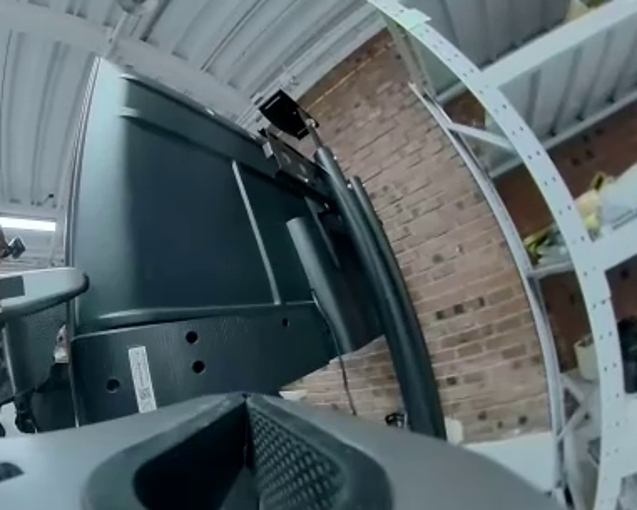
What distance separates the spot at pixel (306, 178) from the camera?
55.8 cm
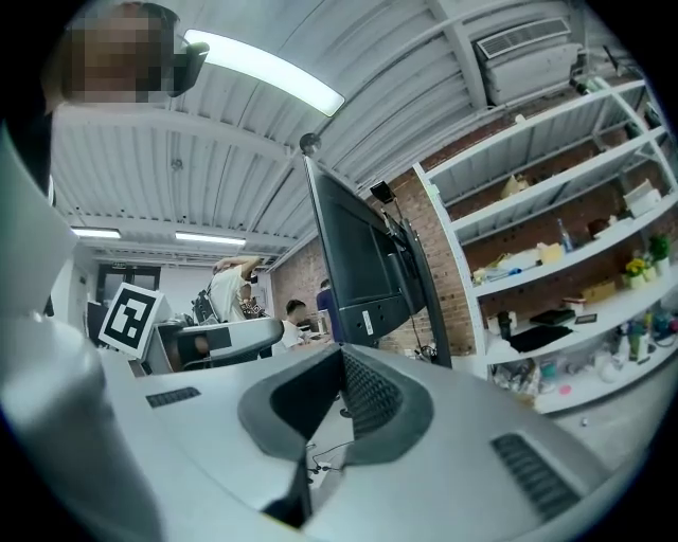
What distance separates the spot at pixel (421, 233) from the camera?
162.5 cm
